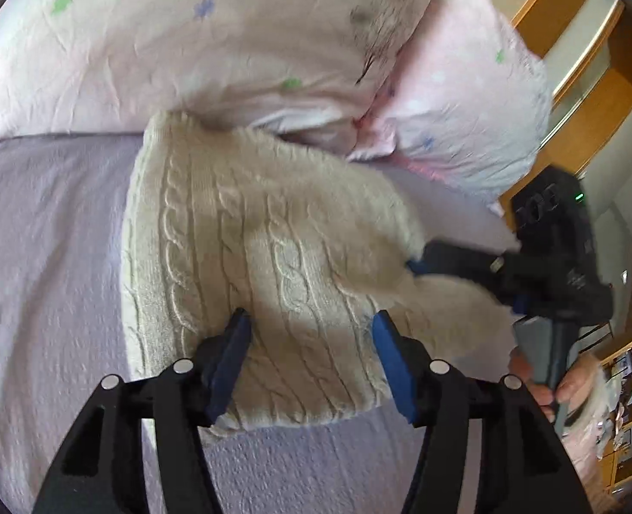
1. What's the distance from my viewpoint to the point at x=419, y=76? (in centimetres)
That's 28.3 cm.
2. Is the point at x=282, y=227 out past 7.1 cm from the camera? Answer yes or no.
yes
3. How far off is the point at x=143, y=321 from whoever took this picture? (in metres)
Around 0.094 m.
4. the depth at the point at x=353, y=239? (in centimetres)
Approximately 16.1 cm.
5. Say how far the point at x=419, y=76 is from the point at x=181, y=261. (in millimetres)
367 mm
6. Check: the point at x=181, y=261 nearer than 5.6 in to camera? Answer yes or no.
yes
